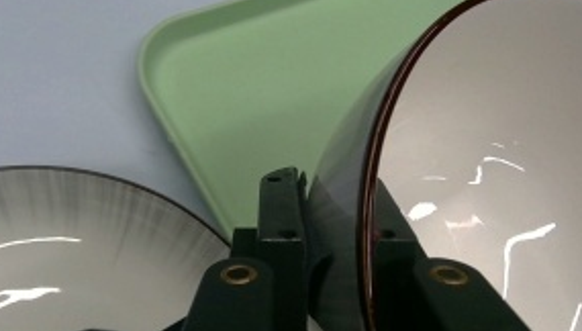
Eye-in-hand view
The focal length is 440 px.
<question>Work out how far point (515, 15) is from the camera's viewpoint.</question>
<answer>4.8 inches</answer>
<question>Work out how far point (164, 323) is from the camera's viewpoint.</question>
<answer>6.7 inches</answer>
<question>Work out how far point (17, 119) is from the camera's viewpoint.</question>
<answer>7.5 inches</answer>
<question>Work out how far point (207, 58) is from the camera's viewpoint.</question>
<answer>9.2 inches</answer>
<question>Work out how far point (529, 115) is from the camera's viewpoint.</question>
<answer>6.5 inches</answer>
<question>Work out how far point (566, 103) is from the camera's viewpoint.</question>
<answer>6.3 inches</answer>
